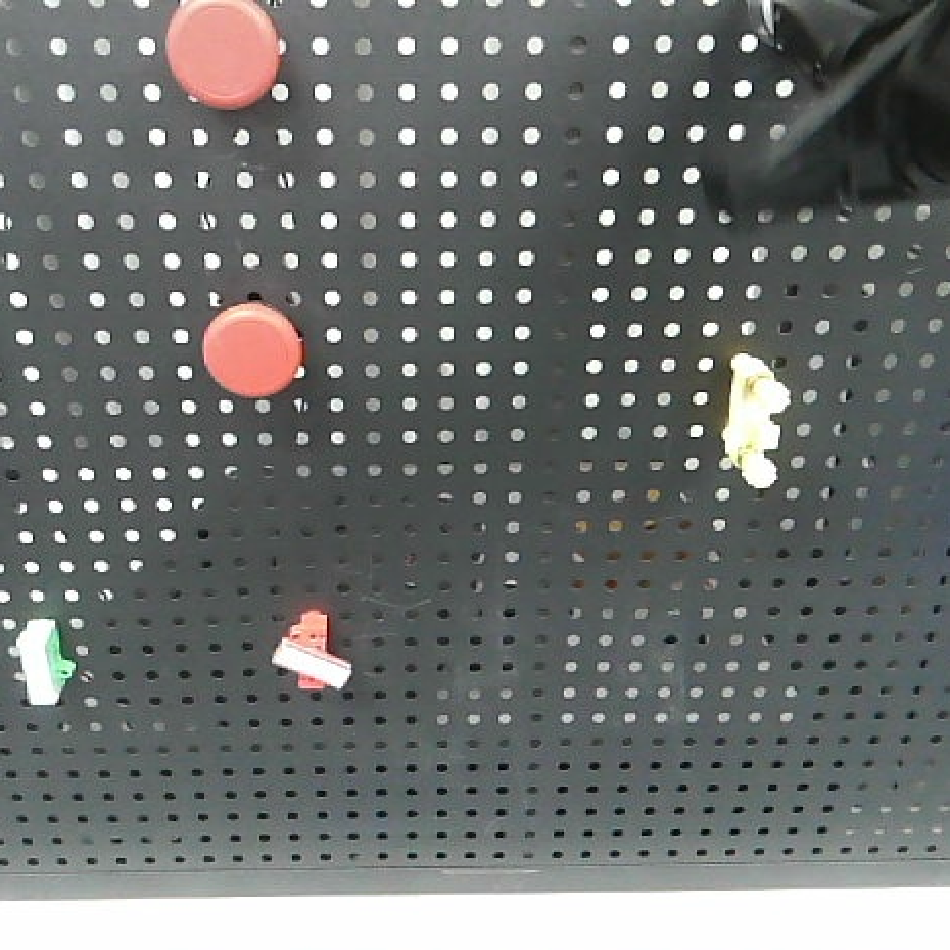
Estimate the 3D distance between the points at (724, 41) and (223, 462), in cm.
26.1
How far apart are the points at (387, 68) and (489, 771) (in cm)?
34.2
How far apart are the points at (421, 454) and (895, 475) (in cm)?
21.6
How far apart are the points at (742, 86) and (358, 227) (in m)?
0.156
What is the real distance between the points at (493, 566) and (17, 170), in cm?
26.2
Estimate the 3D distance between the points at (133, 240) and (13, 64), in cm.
7.4
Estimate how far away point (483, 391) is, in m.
0.432
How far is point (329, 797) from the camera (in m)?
0.532
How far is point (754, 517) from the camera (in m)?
0.463
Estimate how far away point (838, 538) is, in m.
0.472
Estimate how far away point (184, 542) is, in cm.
45.9
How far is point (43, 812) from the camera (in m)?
0.534
